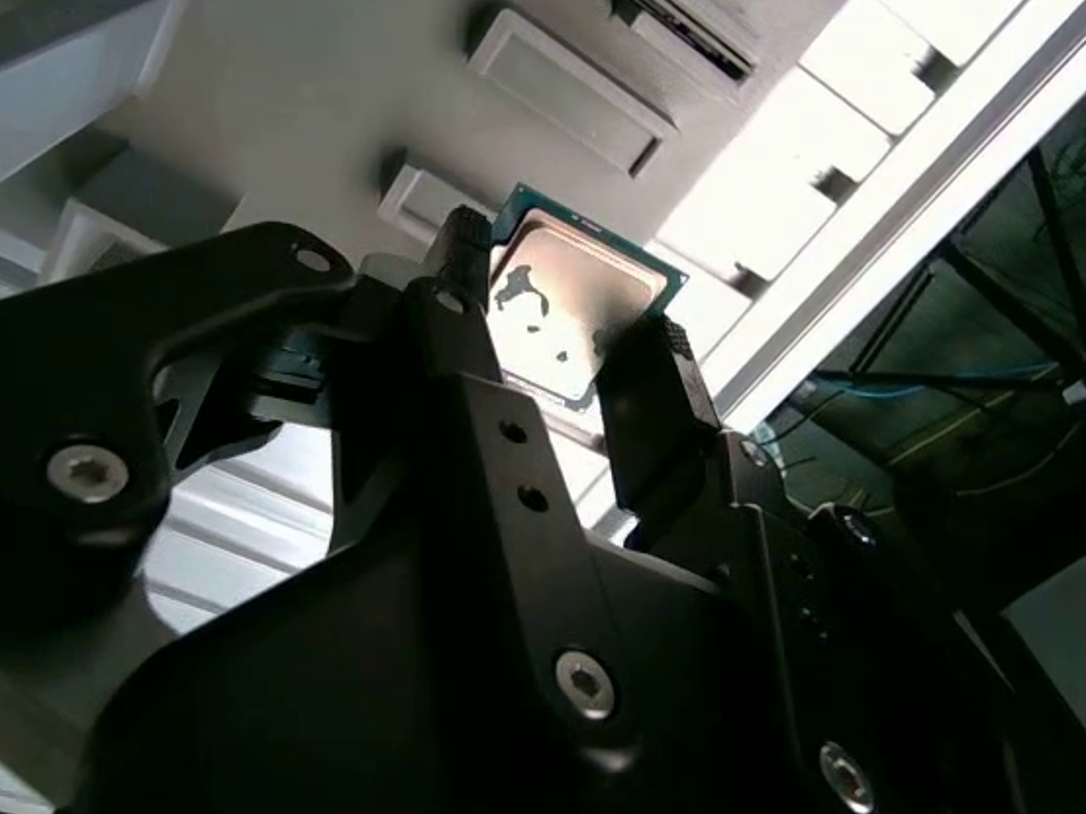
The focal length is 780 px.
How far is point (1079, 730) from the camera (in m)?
1.004
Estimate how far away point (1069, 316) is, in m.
1.187
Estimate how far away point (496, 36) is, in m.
0.192
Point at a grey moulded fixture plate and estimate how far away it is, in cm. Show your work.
Pixel: (538, 69)
Edges: (484, 33), (656, 150)
Span in pixels = √((656 - 484)² + (150 - 33)²) = 208 px
True span ≈ 5.5 cm
Distance from the camera = focal length × true span / span in pixels = 780 × 5.5 / 208 = 20.6 cm
